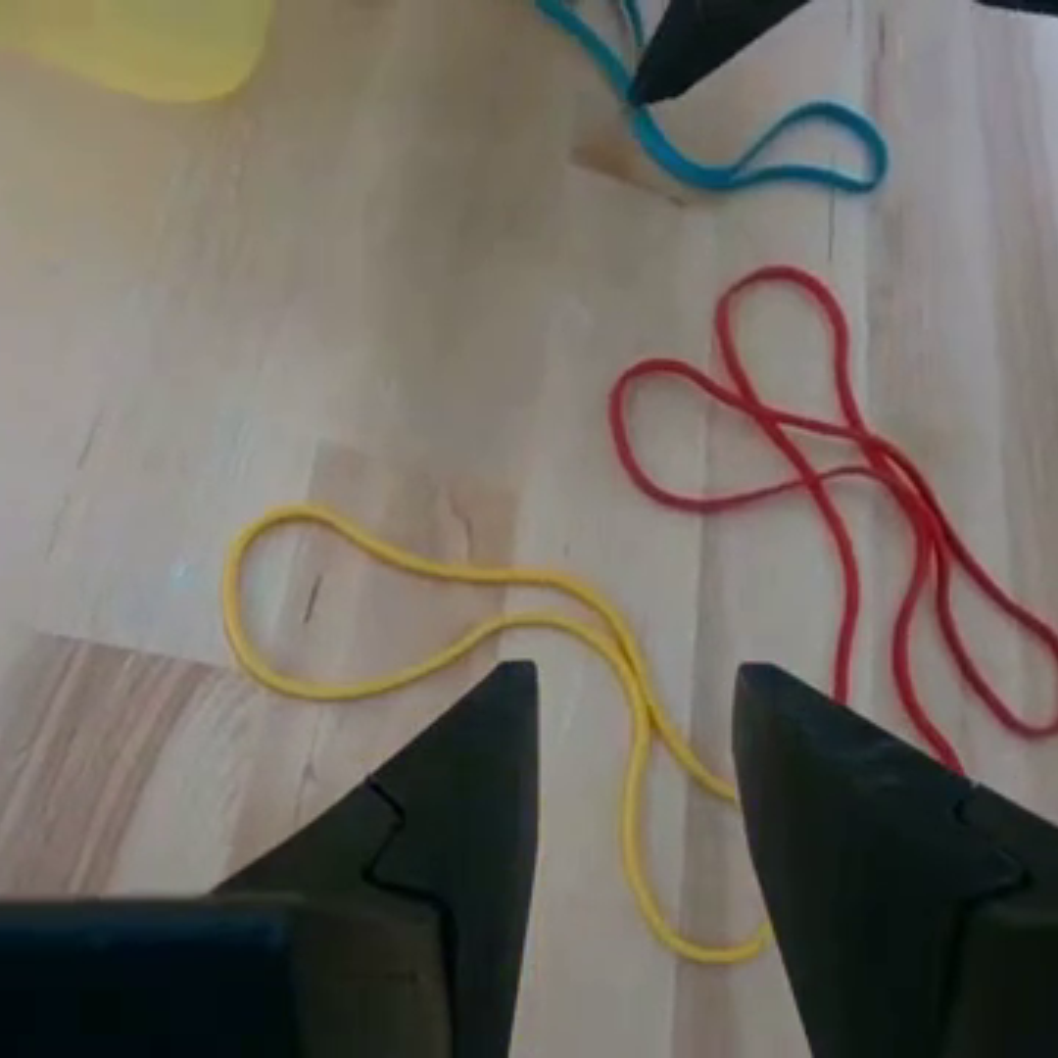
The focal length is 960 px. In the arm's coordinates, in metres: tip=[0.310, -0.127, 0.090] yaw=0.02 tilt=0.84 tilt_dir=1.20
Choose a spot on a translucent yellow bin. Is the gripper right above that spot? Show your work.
Translucent yellow bin: pixel (171, 48)
Where the gripper would land: (441, 800)
Error right in the image ≈ -0.073 m
Error up in the image ≈ 0.157 m
Image right, in the arm's axes = (cos(yaw), sin(yaw)) = (cos(0.02), sin(0.02)) = (1.000, 0.020)
Image up, in the arm's axes = (-sin(yaw), cos(yaw)) = (-0.020, 1.000)
Move = error right * image right + error up * image up = -0.073 * (1.000, 0.020) + 0.157 * (-0.020, 1.000) = (-0.076, 0.156) m
Target = tip + move = (0.310, -0.127) + (-0.076, 0.156) = (0.234, 0.029) m
Distance to move = sqrt((-0.076)^2 + 0.156^2) = 0.174 m
Lined up (within 0.02 m)? 0.174 >= 0.02, so no
